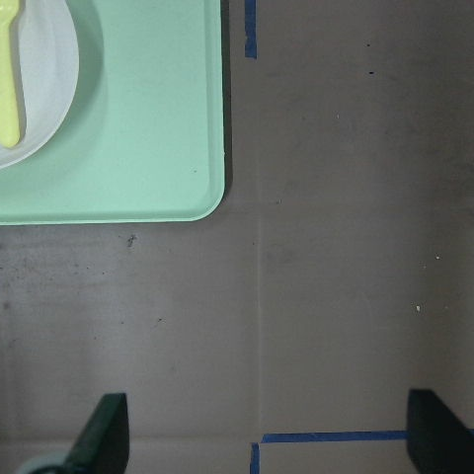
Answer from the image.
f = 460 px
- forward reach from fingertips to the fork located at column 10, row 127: 255 mm
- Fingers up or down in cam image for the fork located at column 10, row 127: up
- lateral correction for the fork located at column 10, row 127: left
